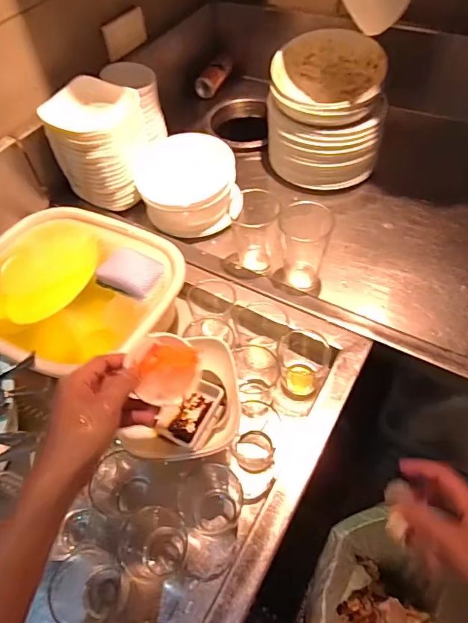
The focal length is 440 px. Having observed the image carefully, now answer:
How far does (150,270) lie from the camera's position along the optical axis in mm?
699

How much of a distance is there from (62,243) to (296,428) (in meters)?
0.504

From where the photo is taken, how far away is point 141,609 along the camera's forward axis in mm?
532

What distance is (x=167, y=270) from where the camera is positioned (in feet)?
2.282

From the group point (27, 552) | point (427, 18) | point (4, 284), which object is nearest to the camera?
point (27, 552)

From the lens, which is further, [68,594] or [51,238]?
[51,238]

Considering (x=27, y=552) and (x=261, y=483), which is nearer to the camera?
(x=27, y=552)

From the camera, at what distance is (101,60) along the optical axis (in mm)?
939

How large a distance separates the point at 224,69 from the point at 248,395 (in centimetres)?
94.9

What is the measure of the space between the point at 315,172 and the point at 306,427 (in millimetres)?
557

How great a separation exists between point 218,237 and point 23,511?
2.112ft

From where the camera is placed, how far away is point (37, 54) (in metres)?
0.822

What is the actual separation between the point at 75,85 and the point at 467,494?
0.898 meters

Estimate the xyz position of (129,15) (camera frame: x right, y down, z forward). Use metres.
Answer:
(-0.225, -0.639, 0.941)

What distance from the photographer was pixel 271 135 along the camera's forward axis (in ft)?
3.039

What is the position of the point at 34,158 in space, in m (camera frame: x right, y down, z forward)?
(-0.383, -0.294, 0.840)

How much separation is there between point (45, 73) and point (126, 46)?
21.7 cm

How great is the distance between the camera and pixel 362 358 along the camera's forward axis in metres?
0.661

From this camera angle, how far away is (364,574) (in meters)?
1.029

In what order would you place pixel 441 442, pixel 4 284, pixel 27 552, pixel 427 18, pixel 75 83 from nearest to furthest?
pixel 27 552, pixel 4 284, pixel 75 83, pixel 441 442, pixel 427 18

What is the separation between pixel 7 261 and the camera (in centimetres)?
73.9

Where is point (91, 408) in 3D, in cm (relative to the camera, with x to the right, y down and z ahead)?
(-11.8, 8.1, 36.3)

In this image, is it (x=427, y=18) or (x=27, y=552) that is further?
(x=427, y=18)
